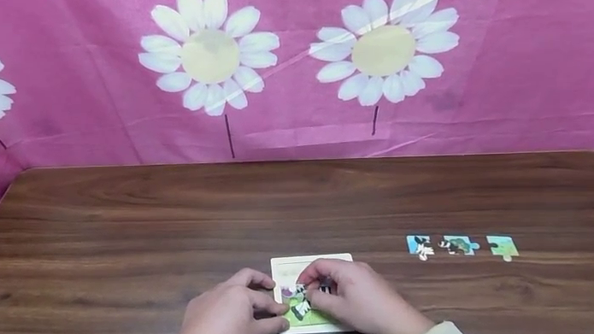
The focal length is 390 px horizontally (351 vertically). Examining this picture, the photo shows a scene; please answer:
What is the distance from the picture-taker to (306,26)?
511mm

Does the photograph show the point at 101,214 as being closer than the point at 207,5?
No

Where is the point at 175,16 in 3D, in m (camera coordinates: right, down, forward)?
(-0.146, -0.201, 0.457)

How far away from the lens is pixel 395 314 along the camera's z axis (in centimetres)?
43.0

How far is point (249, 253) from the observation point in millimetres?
554

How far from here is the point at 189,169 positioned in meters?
0.674

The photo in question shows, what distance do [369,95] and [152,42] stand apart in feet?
1.039

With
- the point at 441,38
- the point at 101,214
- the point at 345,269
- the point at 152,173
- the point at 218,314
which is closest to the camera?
the point at 218,314

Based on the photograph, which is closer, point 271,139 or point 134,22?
point 134,22

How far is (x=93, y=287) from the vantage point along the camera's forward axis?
49.8cm

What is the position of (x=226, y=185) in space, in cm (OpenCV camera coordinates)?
(-11.8, 3.4, 64.7)

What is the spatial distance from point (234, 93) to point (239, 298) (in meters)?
0.307

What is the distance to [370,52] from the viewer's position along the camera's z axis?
545 millimetres

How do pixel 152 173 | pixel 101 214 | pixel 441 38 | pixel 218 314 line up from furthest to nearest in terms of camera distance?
pixel 152 173, pixel 101 214, pixel 441 38, pixel 218 314

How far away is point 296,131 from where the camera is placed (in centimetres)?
62.2

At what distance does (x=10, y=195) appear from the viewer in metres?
0.602

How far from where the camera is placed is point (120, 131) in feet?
1.969

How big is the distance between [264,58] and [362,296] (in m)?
0.352

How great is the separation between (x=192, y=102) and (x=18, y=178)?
376 millimetres

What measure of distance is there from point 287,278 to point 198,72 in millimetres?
329

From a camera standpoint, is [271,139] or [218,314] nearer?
[218,314]

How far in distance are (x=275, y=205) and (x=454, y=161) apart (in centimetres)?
30.9

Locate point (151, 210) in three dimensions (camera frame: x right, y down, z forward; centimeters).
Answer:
(-23.1, 7.7, 60.1)
